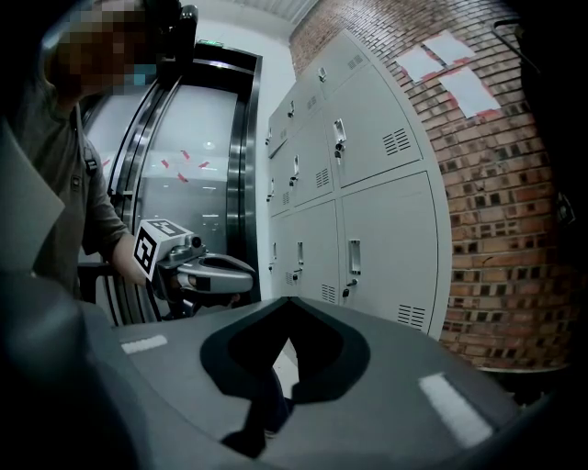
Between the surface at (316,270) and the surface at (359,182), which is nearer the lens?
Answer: The surface at (359,182).
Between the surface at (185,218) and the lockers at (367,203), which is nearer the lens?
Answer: The lockers at (367,203).
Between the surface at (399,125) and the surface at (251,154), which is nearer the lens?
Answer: The surface at (399,125).
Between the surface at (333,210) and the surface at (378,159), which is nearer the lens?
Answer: The surface at (378,159).
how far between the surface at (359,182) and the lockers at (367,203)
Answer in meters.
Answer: 0.073 m.
